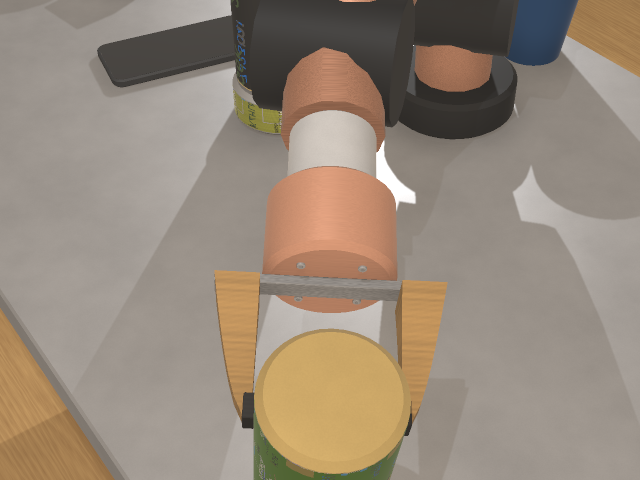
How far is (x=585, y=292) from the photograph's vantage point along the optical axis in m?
0.710

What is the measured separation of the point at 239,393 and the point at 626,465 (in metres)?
0.247

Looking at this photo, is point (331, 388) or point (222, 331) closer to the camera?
point (331, 388)

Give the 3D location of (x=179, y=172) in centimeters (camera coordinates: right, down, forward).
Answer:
(-11.5, -5.5, 81.6)

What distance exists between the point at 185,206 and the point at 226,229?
4.4 centimetres

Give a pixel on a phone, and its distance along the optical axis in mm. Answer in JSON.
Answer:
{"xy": [168, 52], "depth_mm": 937}

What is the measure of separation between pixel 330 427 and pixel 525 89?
525 mm

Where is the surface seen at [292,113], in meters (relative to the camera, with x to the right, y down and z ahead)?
(-0.017, -0.077, 0.610)

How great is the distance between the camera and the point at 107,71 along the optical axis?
919 millimetres

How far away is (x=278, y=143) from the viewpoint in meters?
0.844

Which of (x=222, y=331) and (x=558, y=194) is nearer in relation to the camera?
(x=222, y=331)

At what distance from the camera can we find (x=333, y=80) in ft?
1.997

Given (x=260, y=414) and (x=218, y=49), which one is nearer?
(x=260, y=414)

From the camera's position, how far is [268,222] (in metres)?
0.572

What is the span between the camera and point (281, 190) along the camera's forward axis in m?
0.570

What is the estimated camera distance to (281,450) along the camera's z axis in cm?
45.4

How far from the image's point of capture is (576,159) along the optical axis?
0.823 meters

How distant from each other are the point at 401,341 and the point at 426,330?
1.5 cm
